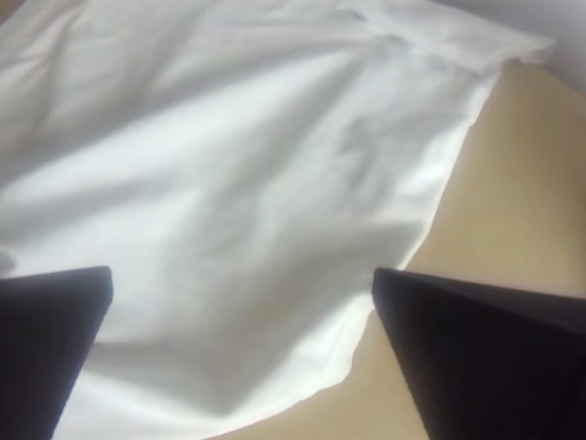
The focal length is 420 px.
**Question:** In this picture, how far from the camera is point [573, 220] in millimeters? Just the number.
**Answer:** 325

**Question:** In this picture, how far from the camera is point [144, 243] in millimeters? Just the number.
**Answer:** 323

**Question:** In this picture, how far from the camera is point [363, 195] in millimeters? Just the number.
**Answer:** 314

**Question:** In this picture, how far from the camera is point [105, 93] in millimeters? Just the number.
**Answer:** 370

